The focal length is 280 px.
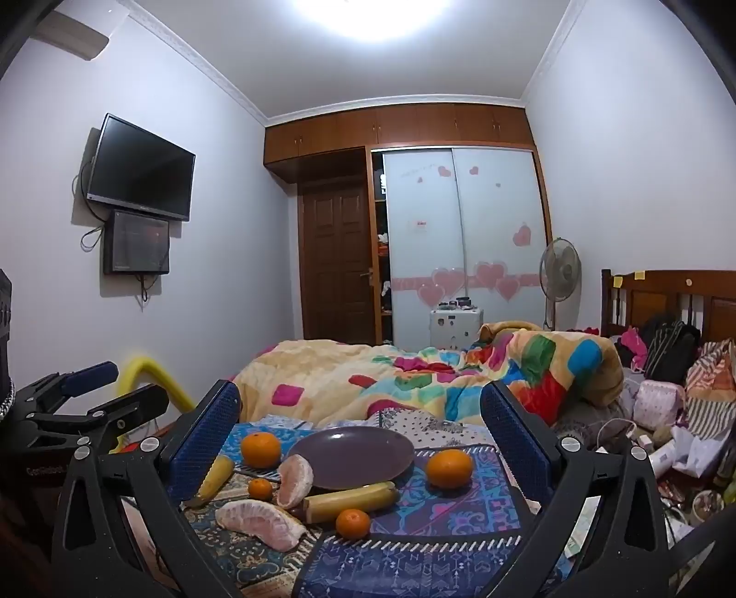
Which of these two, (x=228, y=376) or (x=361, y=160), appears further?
(x=361, y=160)

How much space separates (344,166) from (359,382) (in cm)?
238.2

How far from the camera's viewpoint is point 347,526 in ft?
0.741

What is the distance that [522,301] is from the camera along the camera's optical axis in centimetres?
204.2

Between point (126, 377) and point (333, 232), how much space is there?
2399 mm

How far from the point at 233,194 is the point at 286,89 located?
104.1 centimetres

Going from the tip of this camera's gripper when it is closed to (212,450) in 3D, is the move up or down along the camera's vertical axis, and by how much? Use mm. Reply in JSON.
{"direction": "down", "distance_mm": 18}

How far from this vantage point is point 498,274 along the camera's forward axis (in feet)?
6.849

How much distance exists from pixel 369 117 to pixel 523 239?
1717 millimetres

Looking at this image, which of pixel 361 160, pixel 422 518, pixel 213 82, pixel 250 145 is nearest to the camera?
pixel 422 518

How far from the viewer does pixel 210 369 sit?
5.419 ft

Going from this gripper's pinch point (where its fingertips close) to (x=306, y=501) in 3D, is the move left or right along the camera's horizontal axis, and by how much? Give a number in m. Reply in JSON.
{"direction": "left", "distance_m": 0.061}

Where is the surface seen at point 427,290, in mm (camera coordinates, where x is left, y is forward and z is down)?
(-539, 2234, -120)

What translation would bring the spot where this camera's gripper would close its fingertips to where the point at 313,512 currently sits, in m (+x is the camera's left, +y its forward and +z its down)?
(0.052, 0.115, 0.187)

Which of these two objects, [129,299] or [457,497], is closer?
[457,497]

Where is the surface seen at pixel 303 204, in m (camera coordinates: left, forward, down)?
(0.629, 2.988, -1.123)

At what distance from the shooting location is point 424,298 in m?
2.241

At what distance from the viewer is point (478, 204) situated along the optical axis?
2.083 metres

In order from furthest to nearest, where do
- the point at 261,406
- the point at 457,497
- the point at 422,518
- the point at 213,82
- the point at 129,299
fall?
the point at 213,82, the point at 129,299, the point at 261,406, the point at 457,497, the point at 422,518

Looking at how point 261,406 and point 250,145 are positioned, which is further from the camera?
point 250,145

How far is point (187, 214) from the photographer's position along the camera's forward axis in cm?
136.6

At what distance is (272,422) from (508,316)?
201.9cm

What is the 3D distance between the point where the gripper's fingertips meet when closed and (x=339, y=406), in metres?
0.643

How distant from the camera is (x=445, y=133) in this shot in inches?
80.73

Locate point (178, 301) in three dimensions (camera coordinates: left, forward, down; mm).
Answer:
(1049, 1410, -18)

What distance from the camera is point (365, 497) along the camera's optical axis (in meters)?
0.269

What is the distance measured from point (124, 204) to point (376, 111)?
2.167m
